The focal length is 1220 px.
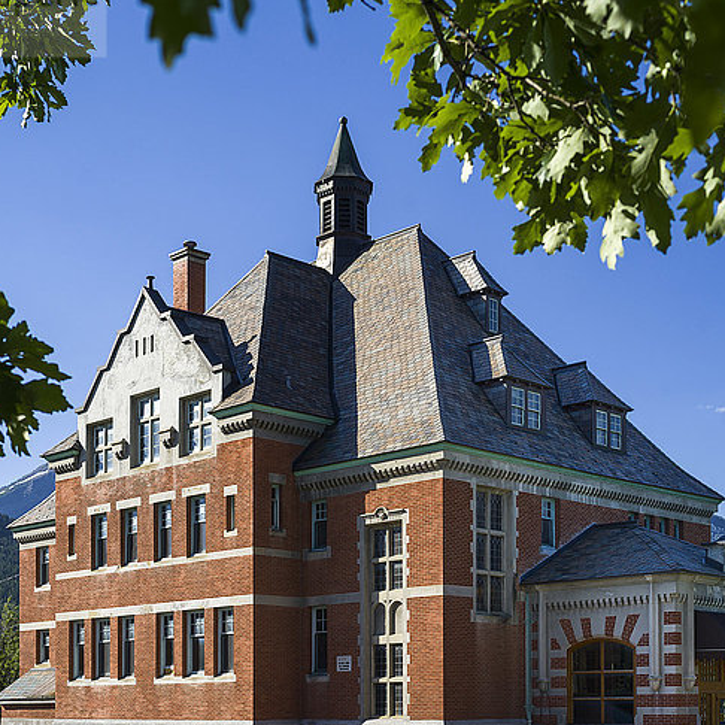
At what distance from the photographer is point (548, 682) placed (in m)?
33.8

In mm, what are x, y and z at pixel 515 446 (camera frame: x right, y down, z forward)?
(4424, 2442, 35516)

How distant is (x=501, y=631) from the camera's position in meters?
34.1

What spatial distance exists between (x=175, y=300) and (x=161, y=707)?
13.8 m

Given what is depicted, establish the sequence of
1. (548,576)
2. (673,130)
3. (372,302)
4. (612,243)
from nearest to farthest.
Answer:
1. (673,130)
2. (612,243)
3. (548,576)
4. (372,302)

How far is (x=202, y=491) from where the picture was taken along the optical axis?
37.0 meters

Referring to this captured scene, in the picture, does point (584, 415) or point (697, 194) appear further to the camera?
point (584, 415)

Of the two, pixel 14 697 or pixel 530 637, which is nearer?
pixel 530 637

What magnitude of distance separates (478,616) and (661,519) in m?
10.4

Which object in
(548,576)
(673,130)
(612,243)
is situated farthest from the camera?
(548,576)

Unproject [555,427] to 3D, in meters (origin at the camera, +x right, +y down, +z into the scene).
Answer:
(6.06, 2.04, 38.57)

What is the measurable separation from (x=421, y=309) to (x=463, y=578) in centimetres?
887

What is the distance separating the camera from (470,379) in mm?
36975

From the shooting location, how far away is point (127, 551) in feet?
131

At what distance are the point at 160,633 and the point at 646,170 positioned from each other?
3518 cm

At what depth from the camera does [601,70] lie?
18.8 feet

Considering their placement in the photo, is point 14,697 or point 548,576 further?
point 14,697

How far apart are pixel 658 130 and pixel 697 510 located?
39.4m

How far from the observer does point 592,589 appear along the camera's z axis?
33057 millimetres

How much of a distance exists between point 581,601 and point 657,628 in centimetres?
256

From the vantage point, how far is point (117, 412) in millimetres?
40329

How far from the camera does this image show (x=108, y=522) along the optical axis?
40.5 metres

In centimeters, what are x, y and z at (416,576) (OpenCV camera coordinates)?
(149, 584, 3331)
